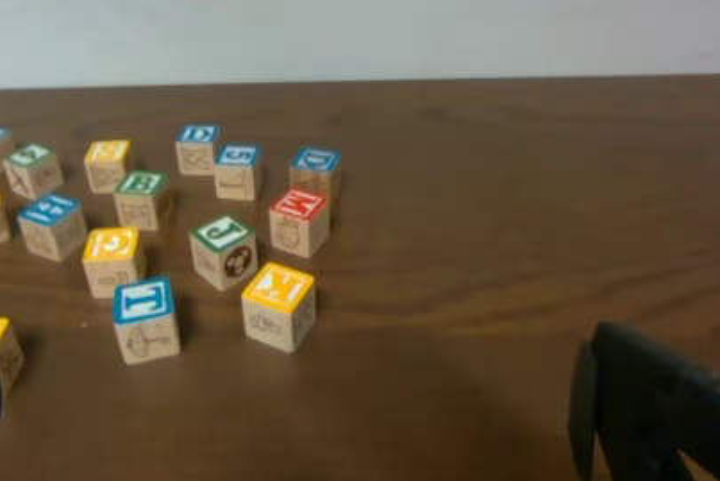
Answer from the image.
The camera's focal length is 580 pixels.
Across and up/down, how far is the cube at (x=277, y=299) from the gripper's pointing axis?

left by 1 mm, down by 113 mm

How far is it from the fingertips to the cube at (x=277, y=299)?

approx. 208 mm

